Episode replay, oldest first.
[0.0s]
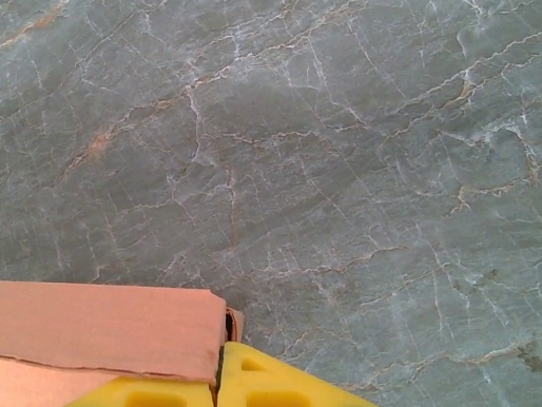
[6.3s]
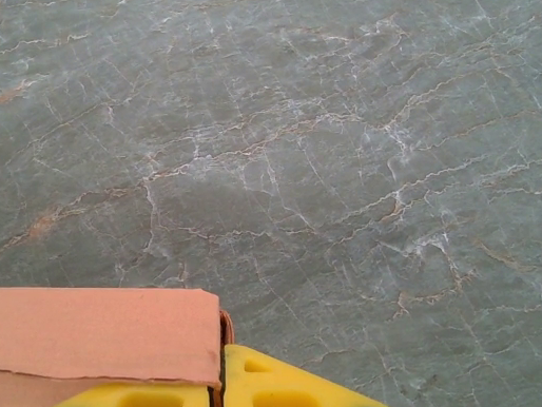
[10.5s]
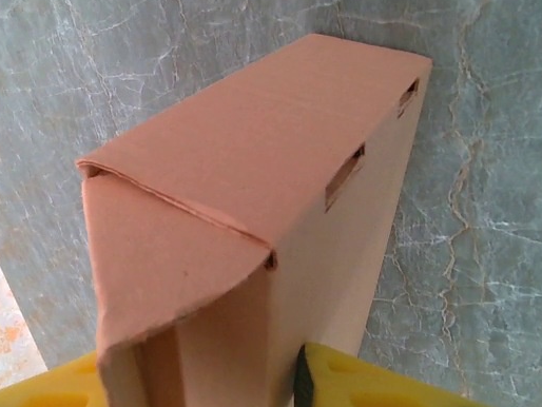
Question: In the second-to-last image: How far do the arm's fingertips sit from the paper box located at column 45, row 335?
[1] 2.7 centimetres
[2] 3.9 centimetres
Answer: 2

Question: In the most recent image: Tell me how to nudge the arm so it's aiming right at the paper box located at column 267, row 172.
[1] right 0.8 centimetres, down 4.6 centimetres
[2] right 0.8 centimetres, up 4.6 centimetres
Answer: 2

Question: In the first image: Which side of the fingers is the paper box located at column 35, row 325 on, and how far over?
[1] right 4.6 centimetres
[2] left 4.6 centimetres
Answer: 2

